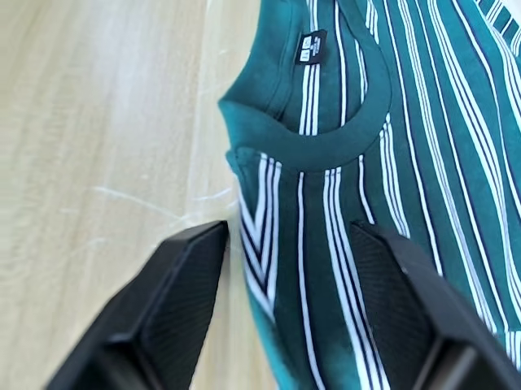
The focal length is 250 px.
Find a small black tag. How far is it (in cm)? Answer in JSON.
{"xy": [312, 46], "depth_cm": 15.1}
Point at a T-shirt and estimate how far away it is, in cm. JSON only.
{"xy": [393, 133], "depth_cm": 14.4}
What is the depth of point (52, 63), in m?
0.11
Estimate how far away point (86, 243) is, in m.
0.09
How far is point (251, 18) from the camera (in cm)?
14.8
